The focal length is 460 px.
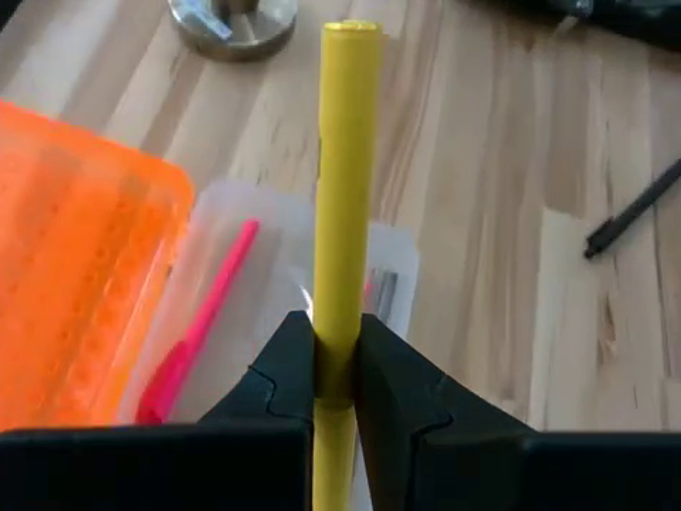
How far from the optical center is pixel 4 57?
0.296 meters

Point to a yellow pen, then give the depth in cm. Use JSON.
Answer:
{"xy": [344, 185], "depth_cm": 7.9}

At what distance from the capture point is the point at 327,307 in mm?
89

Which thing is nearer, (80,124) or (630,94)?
(80,124)

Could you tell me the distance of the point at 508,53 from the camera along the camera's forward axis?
1.313 ft

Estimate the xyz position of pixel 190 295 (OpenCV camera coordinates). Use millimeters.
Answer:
(-87, 24, 261)

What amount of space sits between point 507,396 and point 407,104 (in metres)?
0.219

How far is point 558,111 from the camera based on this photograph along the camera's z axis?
387mm

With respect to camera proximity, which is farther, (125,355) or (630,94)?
(630,94)

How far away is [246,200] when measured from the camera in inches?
11.54

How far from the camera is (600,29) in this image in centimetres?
43.5

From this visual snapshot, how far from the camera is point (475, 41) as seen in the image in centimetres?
39.6

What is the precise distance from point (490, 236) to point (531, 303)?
5.2cm

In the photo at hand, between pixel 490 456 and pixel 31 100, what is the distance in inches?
13.82

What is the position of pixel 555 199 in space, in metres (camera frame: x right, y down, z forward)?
(0.158, -0.041, 0.354)

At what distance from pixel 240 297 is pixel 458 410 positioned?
0.726ft

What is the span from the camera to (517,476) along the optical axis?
43 millimetres

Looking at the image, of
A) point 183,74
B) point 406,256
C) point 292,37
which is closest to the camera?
point 406,256
